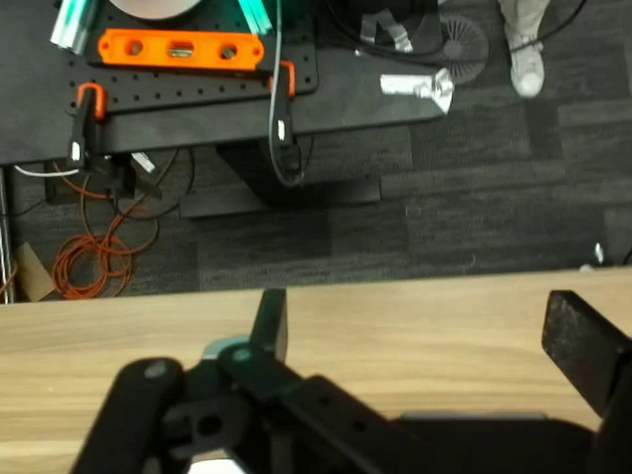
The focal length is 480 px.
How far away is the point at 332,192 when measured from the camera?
146.3 cm

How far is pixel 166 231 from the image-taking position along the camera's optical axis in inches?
60.97

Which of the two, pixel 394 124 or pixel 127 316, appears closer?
pixel 127 316

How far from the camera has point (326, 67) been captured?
57.8cm

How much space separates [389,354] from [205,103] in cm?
36.5

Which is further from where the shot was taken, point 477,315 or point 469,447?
point 477,315

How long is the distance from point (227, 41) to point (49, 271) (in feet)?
4.214

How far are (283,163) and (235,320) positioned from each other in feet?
0.787

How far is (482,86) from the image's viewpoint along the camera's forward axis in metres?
1.535

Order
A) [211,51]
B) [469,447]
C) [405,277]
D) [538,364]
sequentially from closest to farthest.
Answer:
[469,447], [538,364], [211,51], [405,277]

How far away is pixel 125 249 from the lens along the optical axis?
5.089ft

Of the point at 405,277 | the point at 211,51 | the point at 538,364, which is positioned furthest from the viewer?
the point at 405,277

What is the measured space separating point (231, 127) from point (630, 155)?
140.8cm

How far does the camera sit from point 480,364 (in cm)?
41.0

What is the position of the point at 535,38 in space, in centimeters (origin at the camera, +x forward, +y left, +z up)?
(150.7, -69.1, 62.5)

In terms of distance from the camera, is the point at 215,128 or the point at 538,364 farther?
the point at 215,128

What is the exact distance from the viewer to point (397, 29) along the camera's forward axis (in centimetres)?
57.1

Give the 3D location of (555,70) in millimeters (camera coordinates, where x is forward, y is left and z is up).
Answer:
(1526, -765, 531)

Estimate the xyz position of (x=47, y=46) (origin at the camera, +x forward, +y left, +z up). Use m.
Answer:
(0.598, 0.327, 0.232)

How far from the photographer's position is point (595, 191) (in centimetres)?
147.1

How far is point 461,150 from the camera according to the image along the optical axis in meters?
1.514

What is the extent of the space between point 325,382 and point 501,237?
1.485 meters

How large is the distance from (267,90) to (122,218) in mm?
1146
